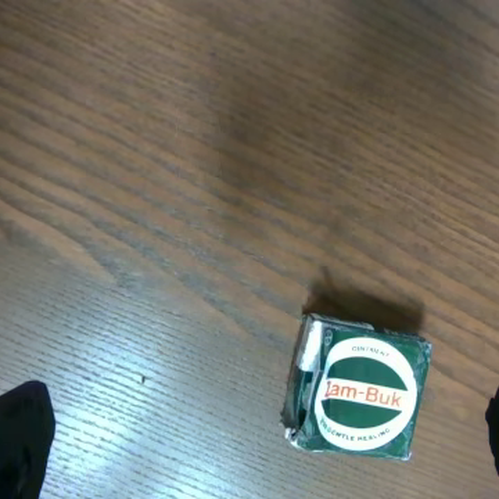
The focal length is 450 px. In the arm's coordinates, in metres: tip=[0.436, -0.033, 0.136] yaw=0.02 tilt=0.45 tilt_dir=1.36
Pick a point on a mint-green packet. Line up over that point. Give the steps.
Mint-green packet: at (356, 380)
Spot straight below the gripper: (235, 308)
Gap right in the image ≈ 0.057 m
Gap up in the image ≈ -0.031 m
Image right, in the arm's axes = (cos(yaw), sin(yaw)) = (cos(0.02), sin(0.02)) = (1.000, 0.020)
Image up, in the arm's axes = (-sin(yaw), cos(yaw)) = (-0.020, 1.000)
Move = gap right × image right + gap up × image up = 0.057 × (1.000, 0.020) + (-0.031) × (-0.020, 1.000) = (0.058, -0.030) m
Target = tip + move = (0.436, -0.033) + (0.058, -0.030) = (0.494, -0.063) m
Length of the move = √(0.058² + (-0.030)²) = 0.065 m
Lined up before moving (within 0.02 m)? 0.065 ≥ 0.02, so no
